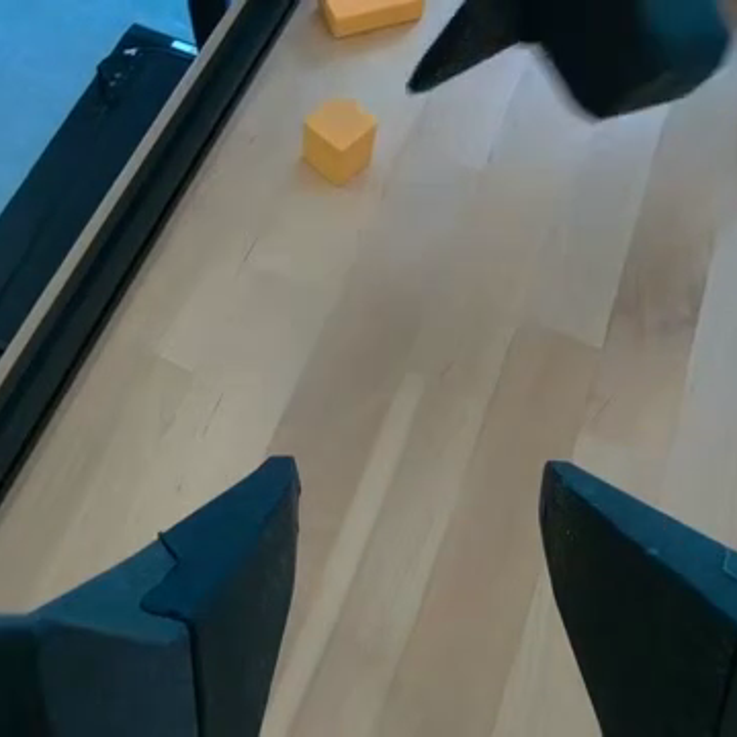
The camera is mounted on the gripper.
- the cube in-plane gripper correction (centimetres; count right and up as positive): [-2.3, 5.3]
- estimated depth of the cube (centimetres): 36.1
